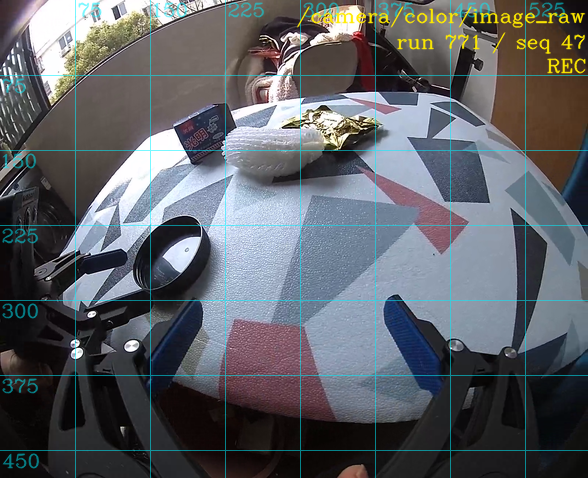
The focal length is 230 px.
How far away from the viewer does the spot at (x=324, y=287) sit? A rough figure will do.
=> ~166 mm.
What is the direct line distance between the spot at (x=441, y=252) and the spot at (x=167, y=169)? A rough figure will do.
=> ~463 mm.
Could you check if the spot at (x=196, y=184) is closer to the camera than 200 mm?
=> No.
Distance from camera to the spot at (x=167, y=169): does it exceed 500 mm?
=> No.
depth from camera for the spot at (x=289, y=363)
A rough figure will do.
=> ~135 mm.
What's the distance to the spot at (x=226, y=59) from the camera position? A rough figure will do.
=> ~924 mm.
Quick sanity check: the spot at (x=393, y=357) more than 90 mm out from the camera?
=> Yes.
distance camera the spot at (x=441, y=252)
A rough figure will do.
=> ~157 mm.
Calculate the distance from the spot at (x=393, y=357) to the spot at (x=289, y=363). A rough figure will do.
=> ~70 mm.
